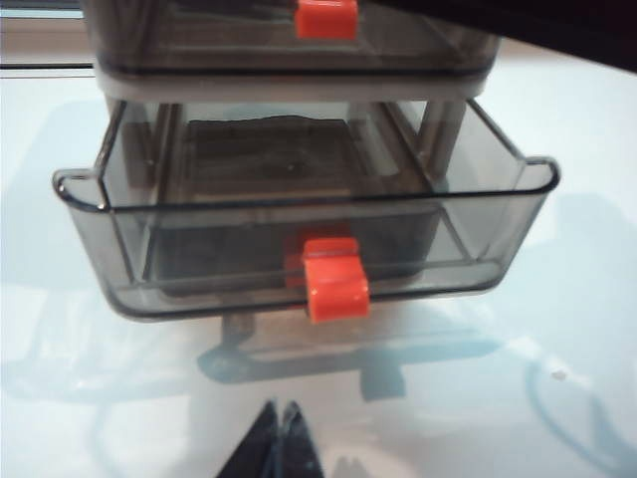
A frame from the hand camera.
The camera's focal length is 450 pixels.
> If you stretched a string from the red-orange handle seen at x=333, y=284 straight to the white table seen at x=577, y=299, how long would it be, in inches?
Just about 7.0 in.
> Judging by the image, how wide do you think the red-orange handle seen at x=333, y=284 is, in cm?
My estimate is 1.7 cm.
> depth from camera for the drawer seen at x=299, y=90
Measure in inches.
5.6 in.
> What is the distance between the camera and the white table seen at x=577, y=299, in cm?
Looks like 23.9 cm.
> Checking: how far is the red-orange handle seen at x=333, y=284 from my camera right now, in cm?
Roughly 11.8 cm.
